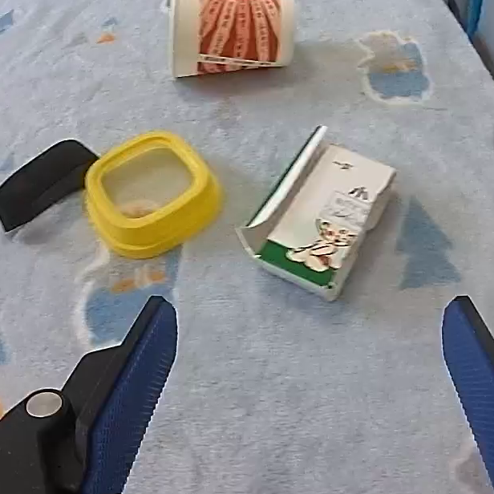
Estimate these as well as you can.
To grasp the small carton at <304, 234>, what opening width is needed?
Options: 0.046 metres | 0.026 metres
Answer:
0.046 metres
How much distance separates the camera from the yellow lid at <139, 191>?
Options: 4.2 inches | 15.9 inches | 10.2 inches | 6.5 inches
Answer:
10.2 inches
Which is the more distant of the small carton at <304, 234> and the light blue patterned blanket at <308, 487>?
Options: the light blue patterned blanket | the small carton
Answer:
the small carton
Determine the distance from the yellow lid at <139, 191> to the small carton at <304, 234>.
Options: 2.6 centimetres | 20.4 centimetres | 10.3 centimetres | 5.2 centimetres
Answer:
10.3 centimetres
